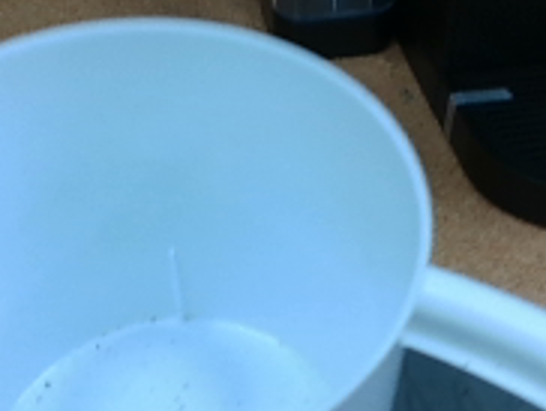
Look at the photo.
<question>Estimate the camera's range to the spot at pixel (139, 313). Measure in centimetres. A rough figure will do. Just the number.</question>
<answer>18</answer>
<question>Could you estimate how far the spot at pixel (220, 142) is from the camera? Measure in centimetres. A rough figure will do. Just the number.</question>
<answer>14</answer>
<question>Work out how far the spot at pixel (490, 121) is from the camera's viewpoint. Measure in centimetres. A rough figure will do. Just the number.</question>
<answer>48</answer>
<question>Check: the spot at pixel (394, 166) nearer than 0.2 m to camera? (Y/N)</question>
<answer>Y.</answer>
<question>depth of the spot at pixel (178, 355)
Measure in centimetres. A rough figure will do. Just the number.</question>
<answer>17</answer>
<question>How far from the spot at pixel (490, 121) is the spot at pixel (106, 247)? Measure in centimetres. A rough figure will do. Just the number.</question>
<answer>35</answer>
